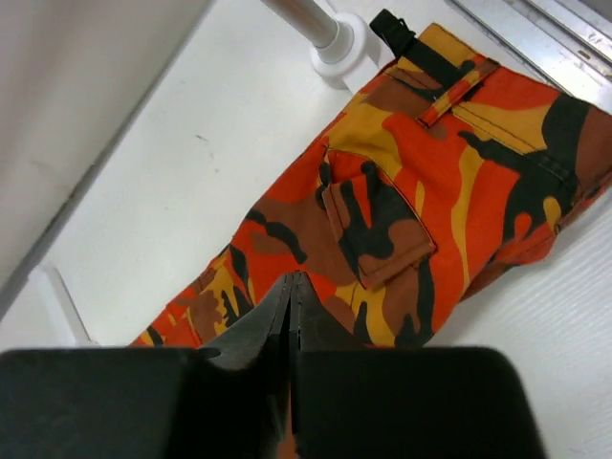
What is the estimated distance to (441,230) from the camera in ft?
0.746

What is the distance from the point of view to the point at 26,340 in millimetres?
619

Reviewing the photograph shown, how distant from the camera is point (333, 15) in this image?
0.321 meters

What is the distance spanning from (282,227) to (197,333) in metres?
0.153

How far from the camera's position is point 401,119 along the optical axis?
253mm

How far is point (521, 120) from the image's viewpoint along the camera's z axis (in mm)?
221

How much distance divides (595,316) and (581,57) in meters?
0.173

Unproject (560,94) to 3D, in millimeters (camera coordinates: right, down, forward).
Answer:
(145, -79, 214)

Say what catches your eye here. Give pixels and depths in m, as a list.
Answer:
- flap pocket (378,225): 0.249 m
- trousers (430,191): 0.237 m

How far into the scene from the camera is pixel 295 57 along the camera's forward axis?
0.374 meters

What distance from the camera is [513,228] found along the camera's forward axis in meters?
0.209

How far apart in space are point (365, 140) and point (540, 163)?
0.109 m

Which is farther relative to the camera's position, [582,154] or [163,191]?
[163,191]

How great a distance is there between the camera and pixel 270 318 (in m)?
0.098

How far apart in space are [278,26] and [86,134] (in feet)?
1.095

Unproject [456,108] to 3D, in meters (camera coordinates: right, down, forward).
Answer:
(0.096, -0.080, 0.242)

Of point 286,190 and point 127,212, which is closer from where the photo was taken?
point 286,190

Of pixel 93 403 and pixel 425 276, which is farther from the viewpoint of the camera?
pixel 425 276
